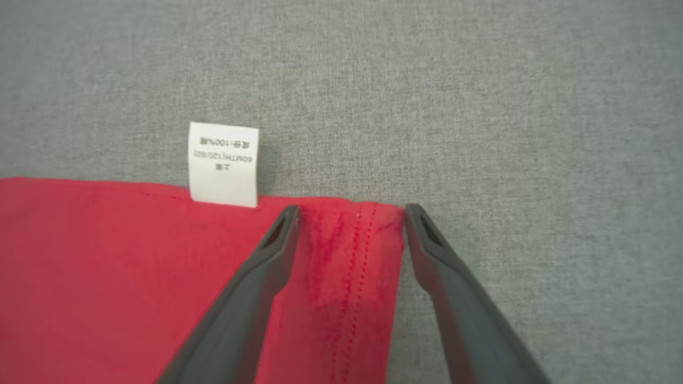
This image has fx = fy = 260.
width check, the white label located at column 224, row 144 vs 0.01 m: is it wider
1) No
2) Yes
2
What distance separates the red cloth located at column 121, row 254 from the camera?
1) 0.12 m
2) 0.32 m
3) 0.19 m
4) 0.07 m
1
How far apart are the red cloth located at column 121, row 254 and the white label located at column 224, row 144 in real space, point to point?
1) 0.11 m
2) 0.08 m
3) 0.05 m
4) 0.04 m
2
